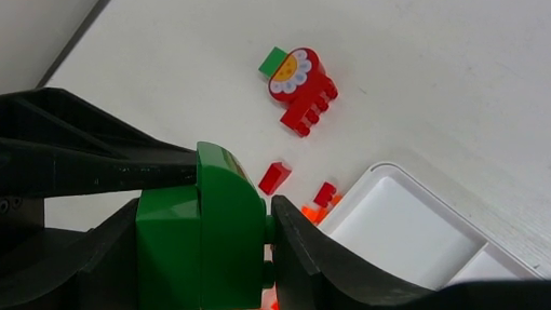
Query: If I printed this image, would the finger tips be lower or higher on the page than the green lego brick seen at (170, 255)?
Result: Higher.
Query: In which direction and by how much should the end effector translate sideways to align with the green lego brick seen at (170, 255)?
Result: Left 1.1 cm.
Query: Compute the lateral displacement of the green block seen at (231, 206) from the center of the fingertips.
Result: Right 0.7 cm.
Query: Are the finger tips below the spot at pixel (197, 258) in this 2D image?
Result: No.
